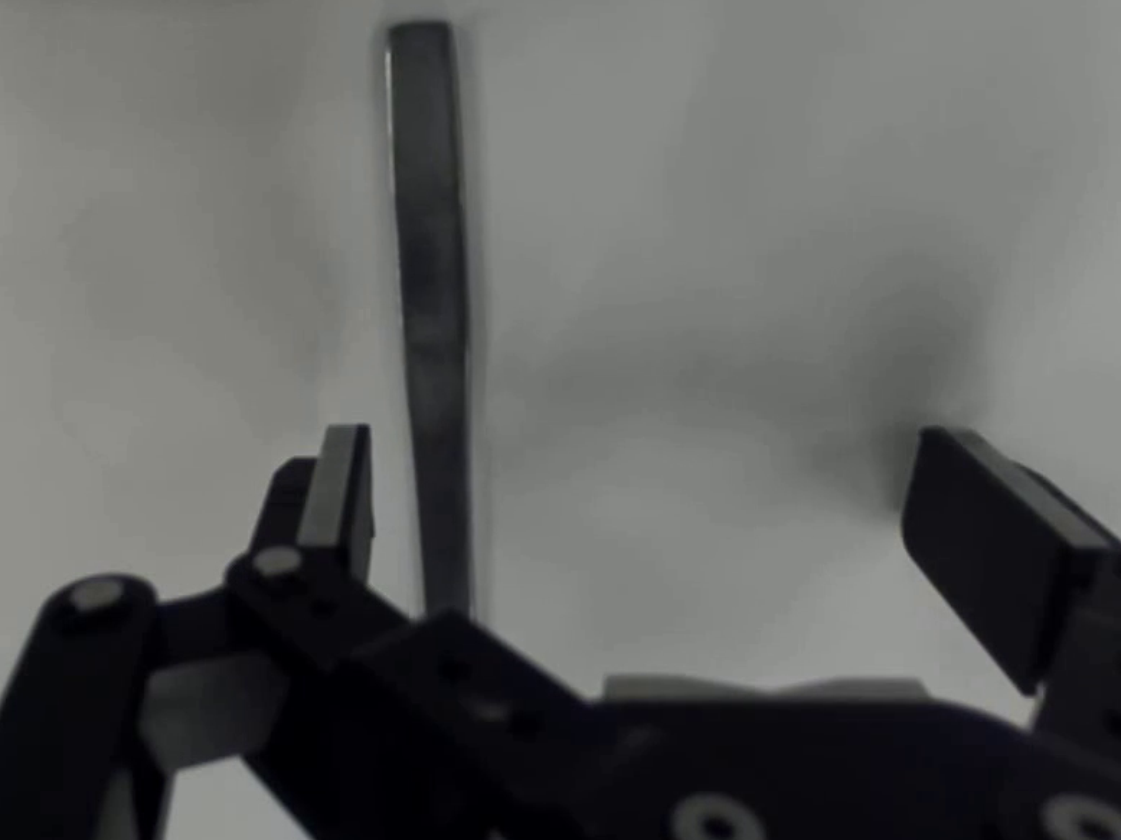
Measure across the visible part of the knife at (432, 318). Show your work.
Real span ≈ 1.1 cm
Endpoints: (403, 320), (472, 316)
Apparent span = √((472 - 403)² + (320 - 316)²) = 69 px
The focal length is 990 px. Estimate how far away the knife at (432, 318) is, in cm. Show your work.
Depth = focal length · real span / apparent span = 990 · 1.1 / 69 = 15.8 cm
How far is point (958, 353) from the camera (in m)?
0.15
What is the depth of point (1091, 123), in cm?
13.6
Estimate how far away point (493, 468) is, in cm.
17.1
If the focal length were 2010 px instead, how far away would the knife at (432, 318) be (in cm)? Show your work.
Depth = focal length · real span / apparent span = 2010 · 1.1 / 69 = 32.0 cm
